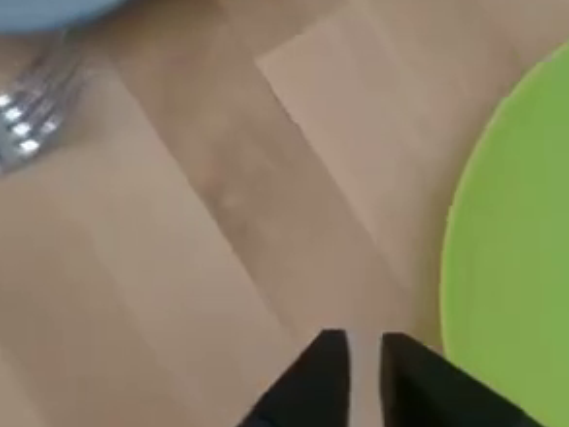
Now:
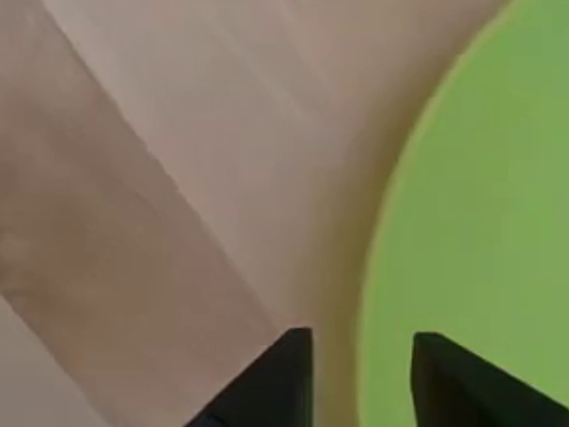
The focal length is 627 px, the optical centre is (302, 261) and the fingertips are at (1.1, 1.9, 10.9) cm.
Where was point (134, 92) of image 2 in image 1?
[307, 115]
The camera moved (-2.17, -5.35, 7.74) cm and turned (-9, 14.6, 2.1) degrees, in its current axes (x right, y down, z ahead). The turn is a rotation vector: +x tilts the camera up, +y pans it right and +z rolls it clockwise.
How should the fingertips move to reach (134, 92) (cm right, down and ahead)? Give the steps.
Same point in image 1: (307, 115)
Lens distortion: small
Corrected for the turn = (307, 115) rotated by (9, -14.6, -2.1) degrees = (132, 2)
Parallax in y = 2 − 92 = -90 px
Pixels from centre = 2 − 261 = -259 px
Depth = (focal length × move down − pixels from centre × move ahead) ÷ parallax = (627 × (-5.35) − (-259) × 7.74) ÷ (-90) = (-3354.45 − (-2004.66)) ÷ (-90) = -1349.79 ÷ (-90) = 15.0 cm
Right of the camera = (x − centre x) × depth ÷ focal length = (134 − 302) × 15.0 ÷ 627 = -4.0 cm
Down from the camera = (y − centre y) × depth ÷ focal length = (92 − 261) × 15.0 ÷ 627 = -4.0 cm
From the fingertips = (right, down, depth) − fingertips = (-4.0, -4.0, 15.0) − (1.1, 1.9, 10.9) = (-5.1, -5.9, 4.1) cm
Would closing now pinch that exact spot? no
